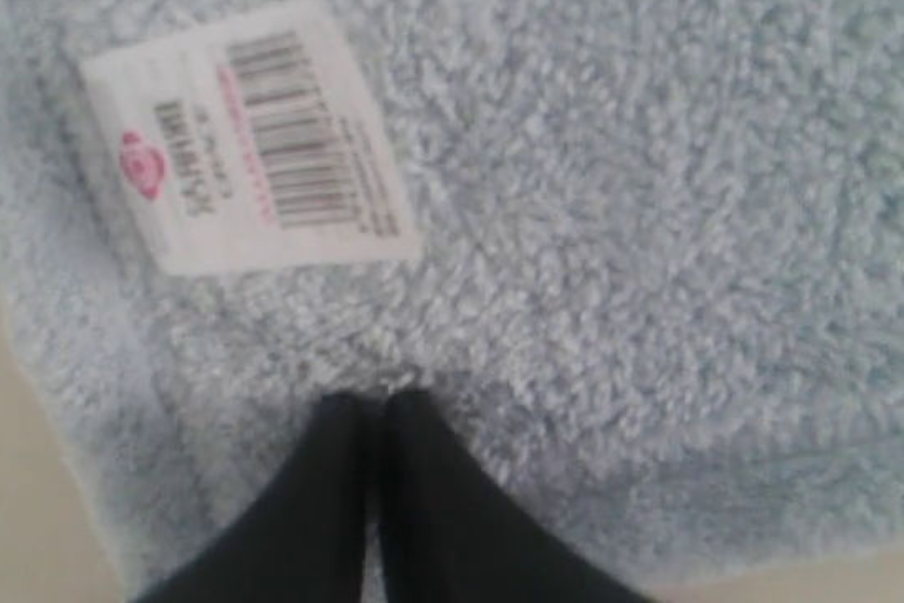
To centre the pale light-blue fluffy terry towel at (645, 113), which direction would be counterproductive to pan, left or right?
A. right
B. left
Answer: B.
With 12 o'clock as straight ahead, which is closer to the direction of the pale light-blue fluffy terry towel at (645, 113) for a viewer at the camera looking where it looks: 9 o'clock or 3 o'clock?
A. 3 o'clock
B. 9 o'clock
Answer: A.
